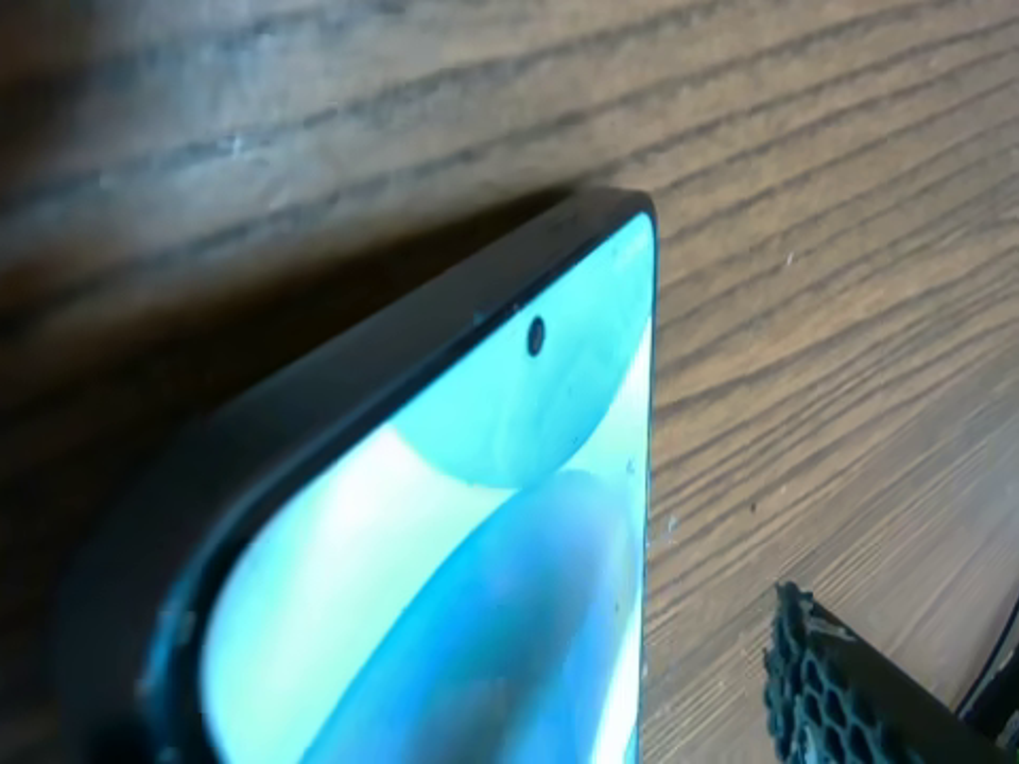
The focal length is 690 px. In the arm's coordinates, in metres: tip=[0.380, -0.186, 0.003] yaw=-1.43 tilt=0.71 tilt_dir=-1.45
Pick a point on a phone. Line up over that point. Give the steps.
Phone: pixel (351, 597)
Spot straight below the gripper: (600, 623)
Error right in the picture ≈ -0.035 m
Error up in the picture ≈ 0.034 m
Picture right, in the arm's axes = (cos(yaw), sin(yaw)) = (cos(-1.43), sin(-1.43)) = (0.140, -0.990)
Picture up, in the arm's axes = (-sin(yaw), cos(yaw)) = (0.990, 0.140)
Move = error right · picture right + error up · picture up = -0.035 · (0.140, -0.990) + 0.034 · (0.990, 0.140) = (0.029, 0.039) m
New position = tip + move = (0.380, -0.186) + (0.029, 0.039) = (0.409, -0.147) m
Length of the move = √(0.029² + 0.039²) = 0.049 m
Lined up before moving (within 0.02 m)? 0.049 ≥ 0.02, so no
